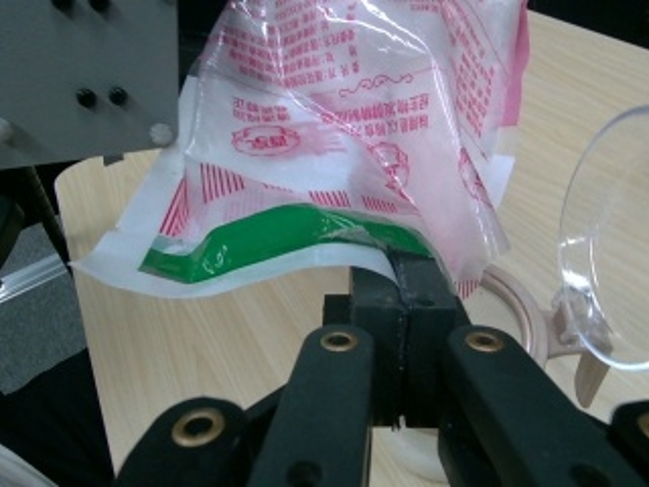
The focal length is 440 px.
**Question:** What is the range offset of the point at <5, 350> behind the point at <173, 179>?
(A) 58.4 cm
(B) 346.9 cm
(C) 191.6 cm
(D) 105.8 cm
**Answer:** (D) 105.8 cm

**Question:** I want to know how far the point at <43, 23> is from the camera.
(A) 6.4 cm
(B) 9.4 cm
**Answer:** (B) 9.4 cm

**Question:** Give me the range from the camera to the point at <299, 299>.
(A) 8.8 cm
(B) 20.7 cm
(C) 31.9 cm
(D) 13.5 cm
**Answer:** (C) 31.9 cm

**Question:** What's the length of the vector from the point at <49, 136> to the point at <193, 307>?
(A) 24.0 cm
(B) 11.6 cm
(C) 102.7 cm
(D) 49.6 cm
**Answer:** (A) 24.0 cm

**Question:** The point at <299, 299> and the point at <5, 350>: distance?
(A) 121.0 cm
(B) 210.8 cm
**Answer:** (A) 121.0 cm

